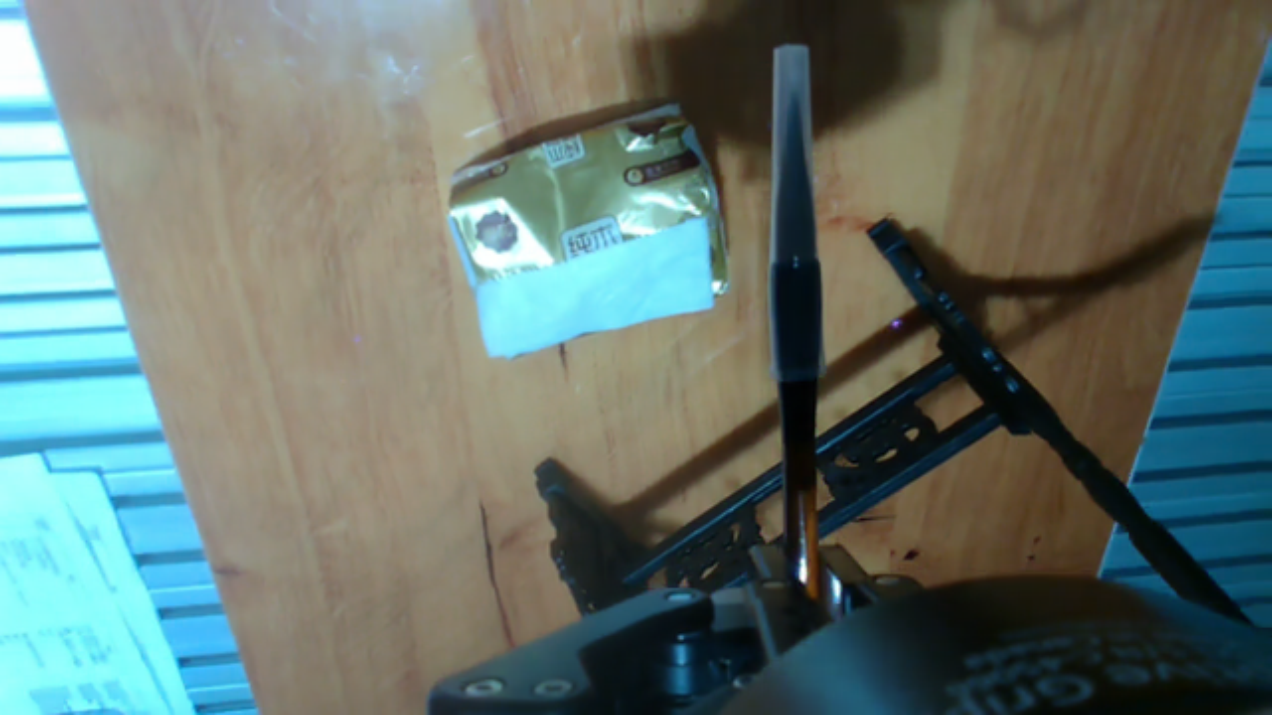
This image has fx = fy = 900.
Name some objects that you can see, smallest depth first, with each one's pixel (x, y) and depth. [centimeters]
1. gold tissue pack: [551, 203], 41.2 cm
2. black metal stand: [889, 443], 45.3 cm
3. white paper sheet: [74, 628], 56.8 cm

